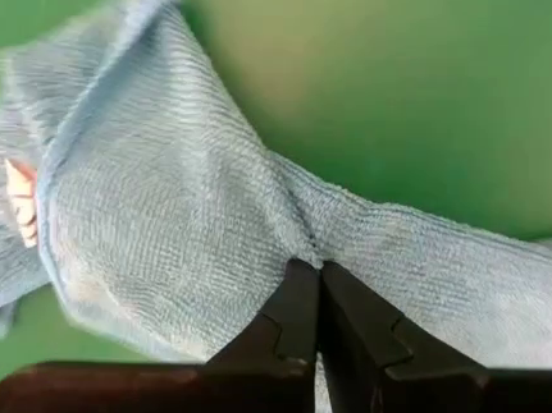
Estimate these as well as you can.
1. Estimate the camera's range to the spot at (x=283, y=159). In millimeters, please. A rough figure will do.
123 millimetres.
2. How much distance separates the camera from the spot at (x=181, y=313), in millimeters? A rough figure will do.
123 millimetres.
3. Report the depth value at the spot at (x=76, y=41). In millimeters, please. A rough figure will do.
134 millimetres.
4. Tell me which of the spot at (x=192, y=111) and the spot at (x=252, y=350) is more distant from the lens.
The spot at (x=192, y=111).
